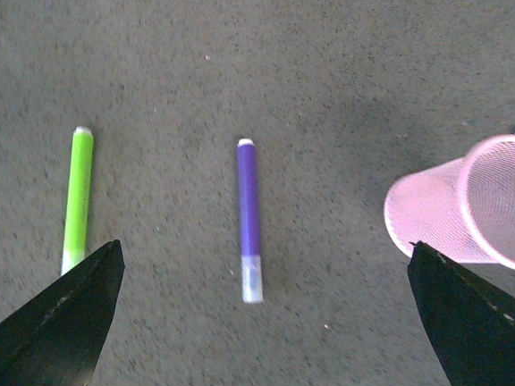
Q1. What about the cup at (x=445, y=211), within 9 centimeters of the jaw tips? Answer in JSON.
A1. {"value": false}

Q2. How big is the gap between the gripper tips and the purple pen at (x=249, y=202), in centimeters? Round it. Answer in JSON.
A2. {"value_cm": 19}

